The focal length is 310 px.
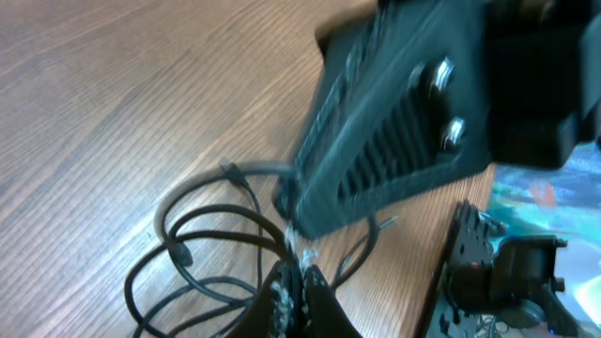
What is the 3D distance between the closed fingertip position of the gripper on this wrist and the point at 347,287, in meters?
0.33

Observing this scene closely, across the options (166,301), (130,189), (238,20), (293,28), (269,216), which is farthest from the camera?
(293,28)

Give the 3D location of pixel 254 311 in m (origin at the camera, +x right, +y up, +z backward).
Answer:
(-0.010, -0.030, -0.064)

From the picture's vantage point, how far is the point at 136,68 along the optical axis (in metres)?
0.40

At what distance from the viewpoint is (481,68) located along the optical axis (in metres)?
0.10

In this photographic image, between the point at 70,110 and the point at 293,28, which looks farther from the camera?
the point at 293,28

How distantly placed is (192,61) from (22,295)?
1.071 ft

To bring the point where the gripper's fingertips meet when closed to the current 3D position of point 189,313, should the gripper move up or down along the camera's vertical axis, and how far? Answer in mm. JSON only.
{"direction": "down", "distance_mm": 118}

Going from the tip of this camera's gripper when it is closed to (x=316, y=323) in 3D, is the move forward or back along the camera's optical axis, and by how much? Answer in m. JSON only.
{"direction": "back", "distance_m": 0.036}

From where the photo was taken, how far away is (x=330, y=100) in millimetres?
95

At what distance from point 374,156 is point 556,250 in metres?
0.33

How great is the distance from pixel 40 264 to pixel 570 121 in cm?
40.2

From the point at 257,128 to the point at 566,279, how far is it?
0.38 m

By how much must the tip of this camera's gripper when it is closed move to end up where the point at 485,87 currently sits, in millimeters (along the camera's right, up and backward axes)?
(63, 61, -6)

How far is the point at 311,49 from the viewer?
52.7 cm

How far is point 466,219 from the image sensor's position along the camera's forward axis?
1.587 ft

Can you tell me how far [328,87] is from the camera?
99 mm

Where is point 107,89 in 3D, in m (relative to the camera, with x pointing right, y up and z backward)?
(-0.240, 0.099, -0.375)

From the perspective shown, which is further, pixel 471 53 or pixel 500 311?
pixel 500 311

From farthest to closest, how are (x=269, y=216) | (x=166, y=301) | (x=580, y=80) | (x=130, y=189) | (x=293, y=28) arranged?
(x=293, y=28)
(x=269, y=216)
(x=130, y=189)
(x=166, y=301)
(x=580, y=80)

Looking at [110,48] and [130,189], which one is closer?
[130,189]

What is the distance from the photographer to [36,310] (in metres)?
0.28

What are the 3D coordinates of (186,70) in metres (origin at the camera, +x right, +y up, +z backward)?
(-0.160, 0.138, -0.424)

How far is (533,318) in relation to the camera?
298 mm

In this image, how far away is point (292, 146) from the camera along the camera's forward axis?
1.448 feet

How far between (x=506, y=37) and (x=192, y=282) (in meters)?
0.34

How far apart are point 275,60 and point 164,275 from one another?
13.69 inches
